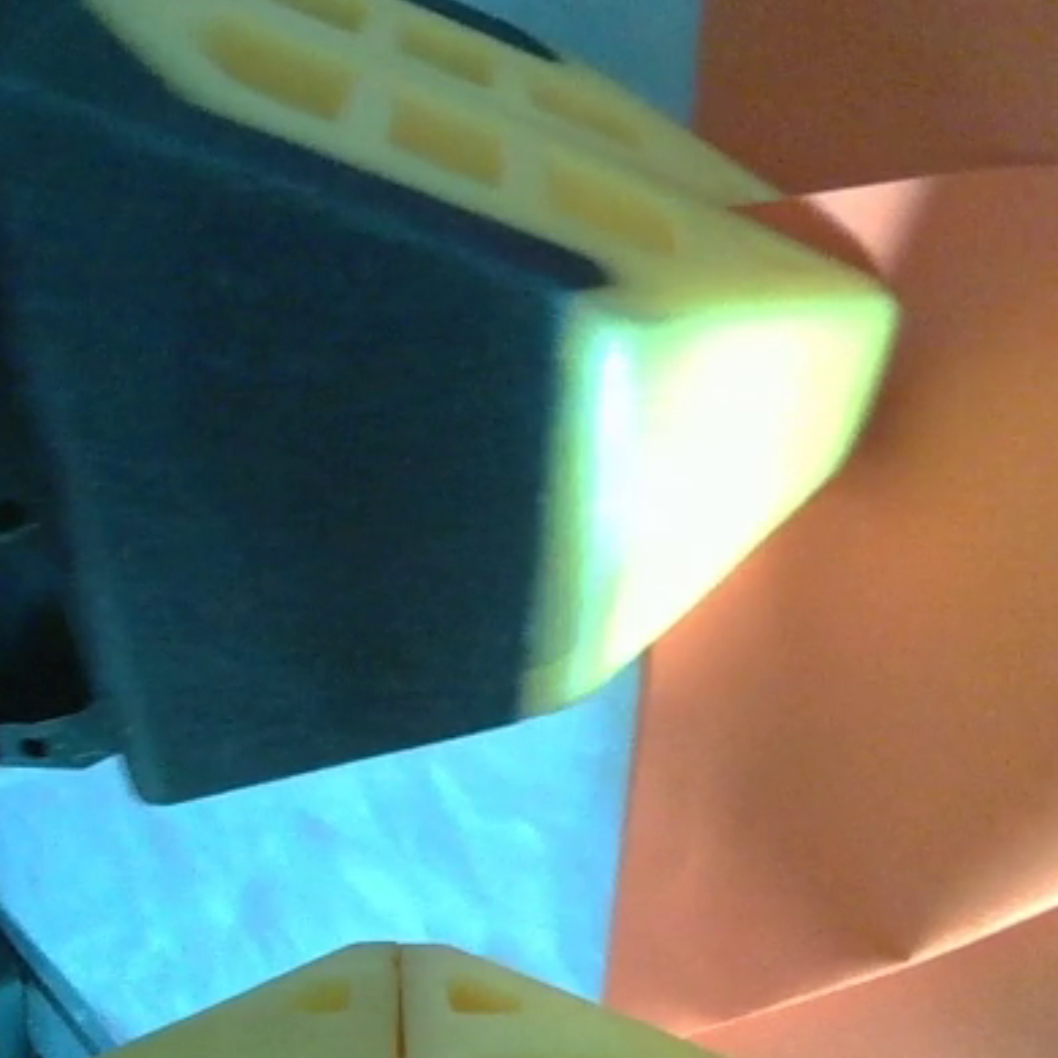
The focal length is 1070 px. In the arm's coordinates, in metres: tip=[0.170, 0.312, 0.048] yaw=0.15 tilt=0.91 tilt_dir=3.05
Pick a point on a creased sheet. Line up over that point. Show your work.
Creased sheet: at (958, 698)
Where the gripper would land: (666, 861)
Gap right in the picture ≈ 0.027 m
Gap up in the picture ≈ 0.026 m
Picture right, in the arm's axes = (cos(yaw), sin(yaw)) = (cos(0.15), sin(0.15)) = (0.989, 0.149)
Picture up, in the arm's axes = (-sin(yaw), cos(yaw)) = (-0.149, 0.989)
Move = gap right × picture right + gap up × picture up = 0.027 × (0.989, 0.149) + 0.026 × (-0.149, 0.989) = (0.023, 0.030) m
New position = tip + move = (0.170, 0.312) + (0.023, 0.030) = (0.193, 0.342) m
Distance to move = √(0.023² + 0.030²) = 0.038 m
Lined up to begin with (within 0.02 m)? 0.038 ≥ 0.02, so no
